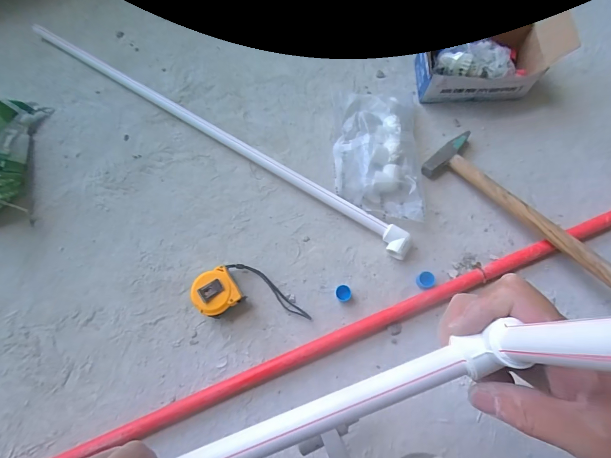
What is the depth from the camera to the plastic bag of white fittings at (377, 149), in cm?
53.6
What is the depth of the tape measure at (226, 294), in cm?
47.8
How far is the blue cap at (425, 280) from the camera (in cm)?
48.4
